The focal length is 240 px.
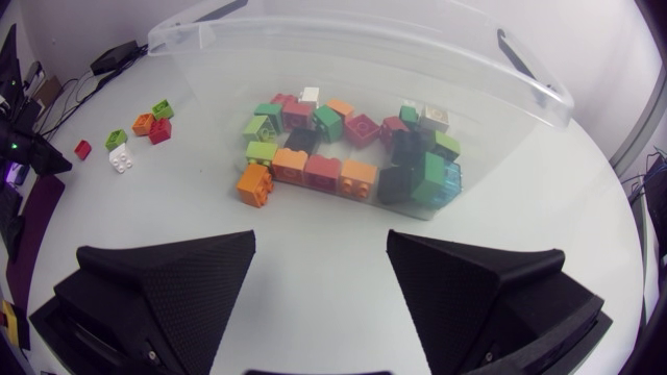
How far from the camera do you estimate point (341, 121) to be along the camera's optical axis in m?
0.150

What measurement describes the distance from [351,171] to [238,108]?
104 mm

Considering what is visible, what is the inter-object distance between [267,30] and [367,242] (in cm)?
19.0

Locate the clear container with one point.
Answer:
[521,88]

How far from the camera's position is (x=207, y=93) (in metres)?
0.161

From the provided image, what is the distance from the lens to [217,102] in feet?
0.554

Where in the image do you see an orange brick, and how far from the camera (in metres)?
[252, 184], 0.214 metres

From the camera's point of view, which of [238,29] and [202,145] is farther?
[202,145]

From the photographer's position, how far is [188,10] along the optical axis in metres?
0.138

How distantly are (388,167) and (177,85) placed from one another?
17.37 inches

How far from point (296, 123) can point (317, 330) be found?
166 mm

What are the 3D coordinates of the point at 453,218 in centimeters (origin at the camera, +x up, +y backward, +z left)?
(-4.6, -22.8, -14.1)

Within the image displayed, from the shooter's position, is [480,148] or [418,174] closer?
[480,148]

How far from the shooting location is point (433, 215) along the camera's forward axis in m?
0.212

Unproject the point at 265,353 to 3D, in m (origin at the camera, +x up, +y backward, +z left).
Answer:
(-0.148, -0.152, 0.049)

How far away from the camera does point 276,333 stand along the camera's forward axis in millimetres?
163

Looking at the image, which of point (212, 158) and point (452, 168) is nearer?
point (452, 168)

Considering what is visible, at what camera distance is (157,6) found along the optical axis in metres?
0.476

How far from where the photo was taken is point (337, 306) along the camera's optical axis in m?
0.179
